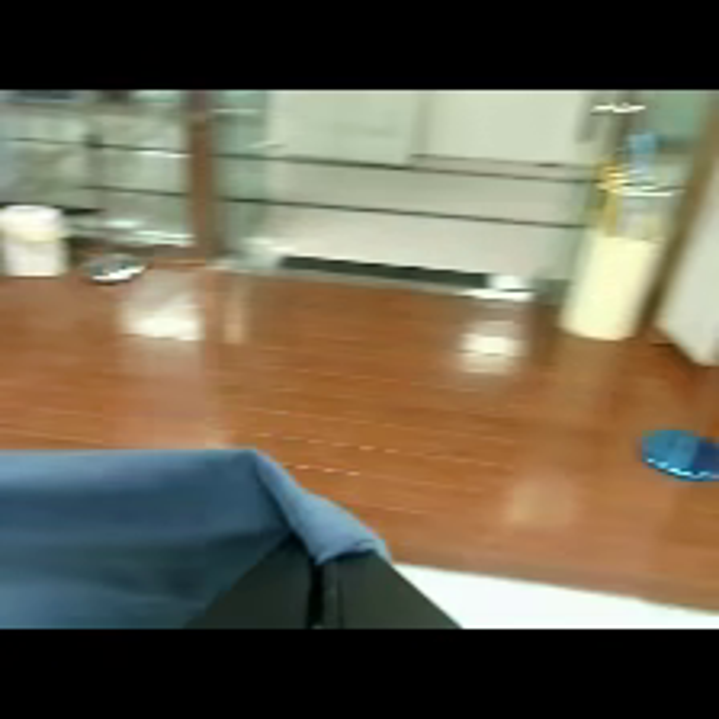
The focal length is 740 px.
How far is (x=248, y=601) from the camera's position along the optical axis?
0.472 feet

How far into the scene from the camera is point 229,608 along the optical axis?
0.141 meters
